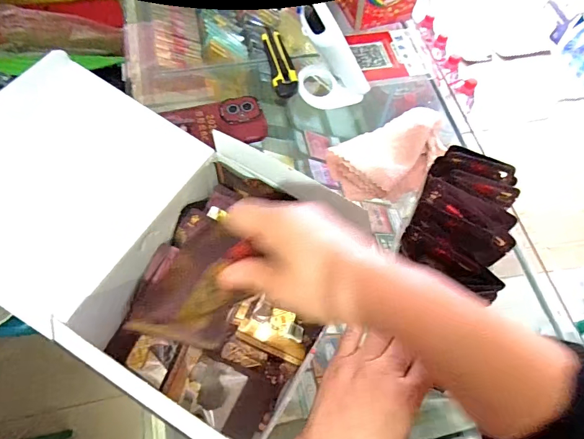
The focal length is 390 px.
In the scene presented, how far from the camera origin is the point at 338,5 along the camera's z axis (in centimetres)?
69.9

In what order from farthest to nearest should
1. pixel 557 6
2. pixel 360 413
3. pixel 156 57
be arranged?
pixel 557 6
pixel 156 57
pixel 360 413

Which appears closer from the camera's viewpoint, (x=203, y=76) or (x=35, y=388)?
(x=203, y=76)

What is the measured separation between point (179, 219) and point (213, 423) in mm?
220

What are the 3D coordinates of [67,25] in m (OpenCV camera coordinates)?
(-0.643, -0.557, 1.116)

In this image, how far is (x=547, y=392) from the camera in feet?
0.723

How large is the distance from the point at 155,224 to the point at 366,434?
276mm

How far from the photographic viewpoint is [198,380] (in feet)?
1.328

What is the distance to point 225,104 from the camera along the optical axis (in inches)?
23.30

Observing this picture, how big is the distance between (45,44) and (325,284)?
1243 millimetres

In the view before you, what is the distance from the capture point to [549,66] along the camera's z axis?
6.595 ft

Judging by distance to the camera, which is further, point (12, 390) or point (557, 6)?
point (557, 6)

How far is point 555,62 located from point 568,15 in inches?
8.39

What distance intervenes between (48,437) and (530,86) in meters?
2.631

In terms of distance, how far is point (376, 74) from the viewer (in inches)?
25.92

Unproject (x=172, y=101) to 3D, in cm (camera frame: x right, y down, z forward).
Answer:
(-21.8, -21.4, 71.0)

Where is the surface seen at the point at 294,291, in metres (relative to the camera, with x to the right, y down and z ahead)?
(0.001, 0.047, 0.253)

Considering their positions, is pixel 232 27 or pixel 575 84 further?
pixel 575 84

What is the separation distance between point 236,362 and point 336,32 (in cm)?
42.1

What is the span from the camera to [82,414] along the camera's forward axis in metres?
1.222

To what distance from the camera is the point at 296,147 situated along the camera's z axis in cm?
78.8

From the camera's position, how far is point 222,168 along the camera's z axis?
447mm

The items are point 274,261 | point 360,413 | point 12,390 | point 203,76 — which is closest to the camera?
point 274,261
